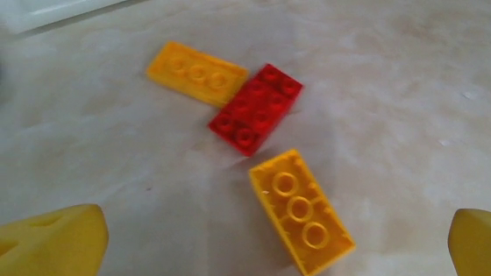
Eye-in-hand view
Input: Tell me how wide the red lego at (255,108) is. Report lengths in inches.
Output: 1.3 in
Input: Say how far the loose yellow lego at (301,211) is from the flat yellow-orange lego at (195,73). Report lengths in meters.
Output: 0.119 m
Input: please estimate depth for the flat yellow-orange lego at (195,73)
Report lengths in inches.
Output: 9.6 in
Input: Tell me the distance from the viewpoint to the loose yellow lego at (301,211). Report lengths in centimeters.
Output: 19.2 cm
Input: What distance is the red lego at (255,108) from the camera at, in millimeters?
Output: 222 mm
